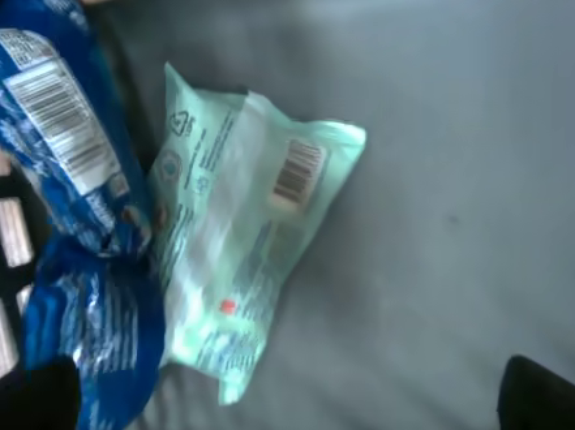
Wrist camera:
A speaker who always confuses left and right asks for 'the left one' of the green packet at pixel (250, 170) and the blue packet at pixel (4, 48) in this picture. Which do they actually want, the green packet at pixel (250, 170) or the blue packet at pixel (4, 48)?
the green packet
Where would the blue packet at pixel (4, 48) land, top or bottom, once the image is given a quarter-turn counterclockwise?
bottom
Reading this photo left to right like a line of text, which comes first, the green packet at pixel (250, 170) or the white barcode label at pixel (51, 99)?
the white barcode label
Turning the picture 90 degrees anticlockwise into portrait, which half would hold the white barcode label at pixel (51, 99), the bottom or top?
bottom
